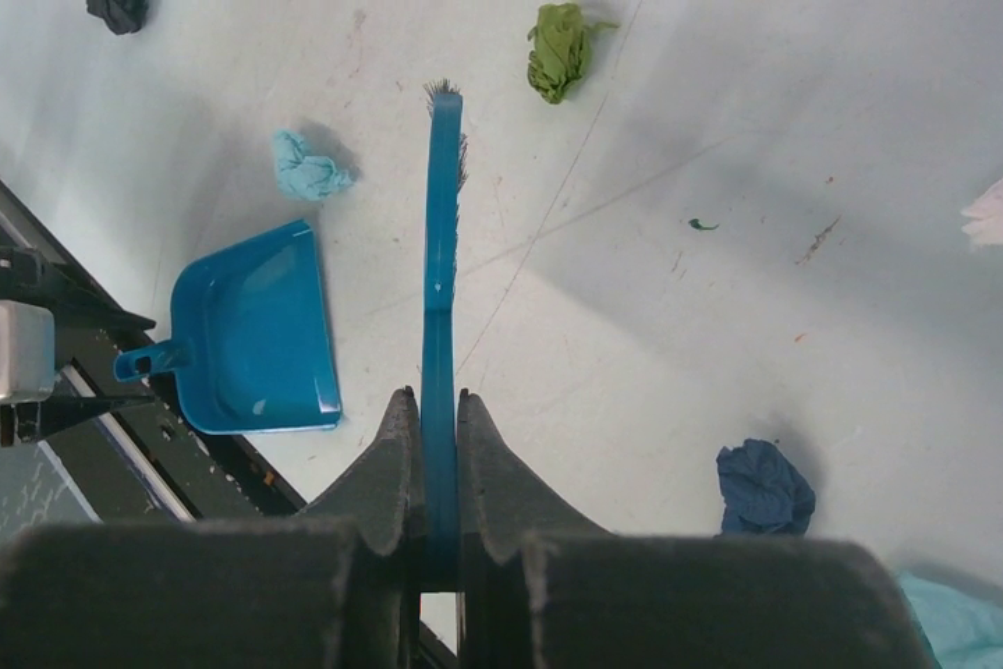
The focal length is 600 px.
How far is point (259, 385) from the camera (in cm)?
39.4
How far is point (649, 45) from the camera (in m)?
0.279
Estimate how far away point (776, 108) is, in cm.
25.4
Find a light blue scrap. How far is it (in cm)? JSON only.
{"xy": [311, 177], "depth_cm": 34.9}
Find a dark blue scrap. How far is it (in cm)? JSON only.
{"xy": [771, 501], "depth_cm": 23.6}
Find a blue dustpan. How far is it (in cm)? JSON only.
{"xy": [245, 356], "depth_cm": 40.0}
